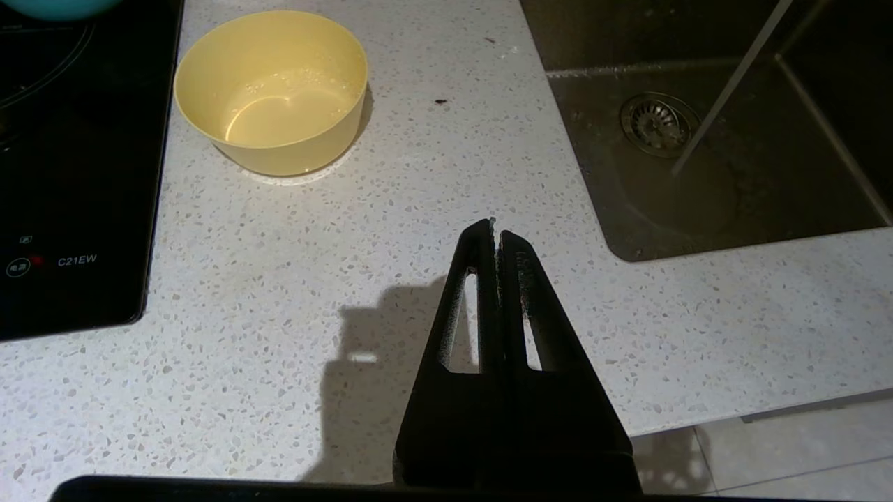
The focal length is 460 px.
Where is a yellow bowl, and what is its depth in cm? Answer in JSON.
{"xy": [272, 90], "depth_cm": 34.8}
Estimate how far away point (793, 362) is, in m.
0.279
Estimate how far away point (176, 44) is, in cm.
35.9
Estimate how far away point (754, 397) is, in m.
0.268
